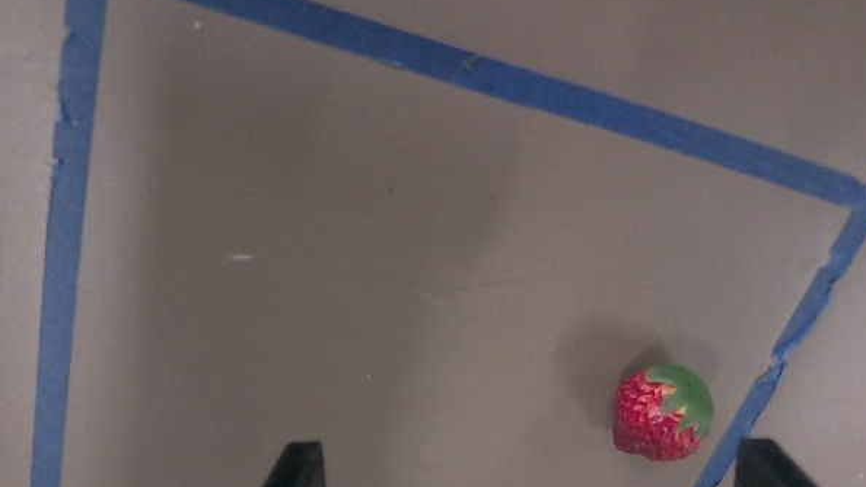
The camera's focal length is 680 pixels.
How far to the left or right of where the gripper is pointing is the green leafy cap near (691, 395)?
I'd say 0.056 m right.
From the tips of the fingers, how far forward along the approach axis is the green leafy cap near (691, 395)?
0.063 m from the fingertips.
